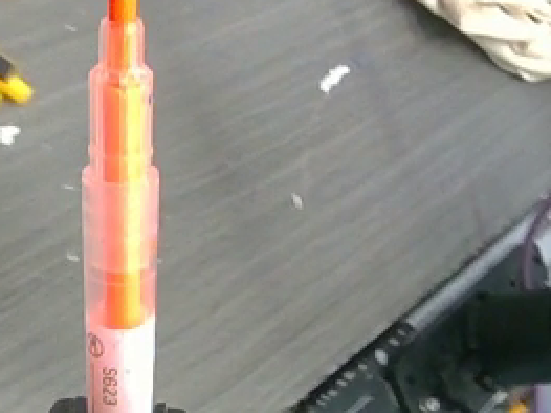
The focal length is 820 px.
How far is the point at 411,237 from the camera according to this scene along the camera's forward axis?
56.3 cm

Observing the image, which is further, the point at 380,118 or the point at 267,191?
the point at 380,118

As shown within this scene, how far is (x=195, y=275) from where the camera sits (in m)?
0.42

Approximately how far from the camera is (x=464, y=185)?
61.8 centimetres

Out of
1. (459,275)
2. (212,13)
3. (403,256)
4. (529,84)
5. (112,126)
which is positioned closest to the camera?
(112,126)

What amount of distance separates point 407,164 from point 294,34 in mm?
119

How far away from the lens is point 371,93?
56.3 cm

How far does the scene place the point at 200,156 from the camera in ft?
1.46

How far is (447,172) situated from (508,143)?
0.287 feet

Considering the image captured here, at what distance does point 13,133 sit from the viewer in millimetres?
367

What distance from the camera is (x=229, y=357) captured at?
43.0cm

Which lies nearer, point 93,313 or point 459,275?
point 93,313

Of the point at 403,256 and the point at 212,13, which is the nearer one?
the point at 212,13

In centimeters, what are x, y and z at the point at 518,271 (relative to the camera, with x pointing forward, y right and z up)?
(62.9, 17.1, -4.9)

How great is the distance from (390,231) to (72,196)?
23.6cm

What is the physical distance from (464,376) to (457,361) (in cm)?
1.1

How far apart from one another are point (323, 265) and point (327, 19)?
0.515ft

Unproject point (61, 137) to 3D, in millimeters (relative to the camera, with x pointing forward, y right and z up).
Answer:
(385, -100, 33)

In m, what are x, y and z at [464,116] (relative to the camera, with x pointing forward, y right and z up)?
(0.634, 0.131, 0.061)

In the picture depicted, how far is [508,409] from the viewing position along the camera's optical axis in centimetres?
60.1

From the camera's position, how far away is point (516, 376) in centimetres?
54.8

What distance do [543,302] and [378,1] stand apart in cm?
22.3

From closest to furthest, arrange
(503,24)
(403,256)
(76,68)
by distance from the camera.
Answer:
(76,68) < (403,256) < (503,24)
